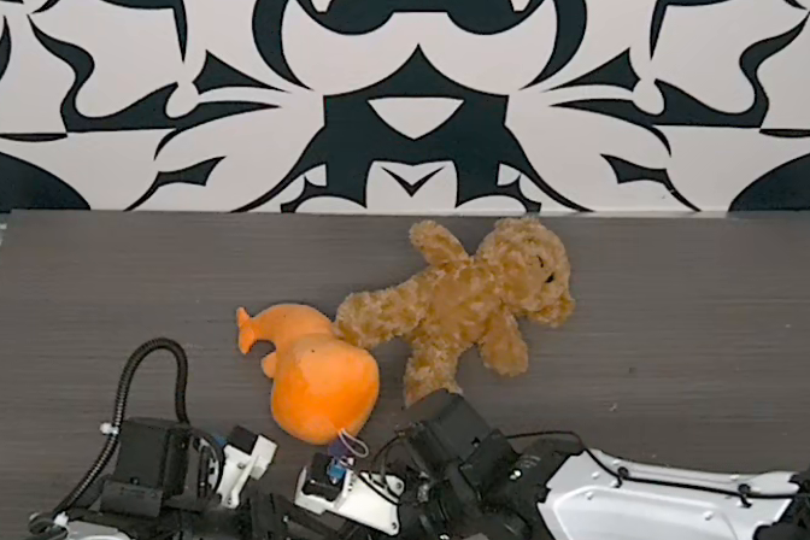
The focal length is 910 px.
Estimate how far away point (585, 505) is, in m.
0.624
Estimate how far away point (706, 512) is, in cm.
55.0
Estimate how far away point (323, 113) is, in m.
1.148
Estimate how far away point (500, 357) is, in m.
1.057
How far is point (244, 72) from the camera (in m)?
1.101
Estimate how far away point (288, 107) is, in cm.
113.9
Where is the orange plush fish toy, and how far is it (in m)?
(327, 385), 0.962 m
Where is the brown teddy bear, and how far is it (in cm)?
(485, 294), 106.1 cm
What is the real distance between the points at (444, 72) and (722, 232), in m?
0.461
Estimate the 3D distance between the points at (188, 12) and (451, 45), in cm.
30.4
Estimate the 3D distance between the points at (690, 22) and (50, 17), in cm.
73.0
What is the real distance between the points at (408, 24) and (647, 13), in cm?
27.4
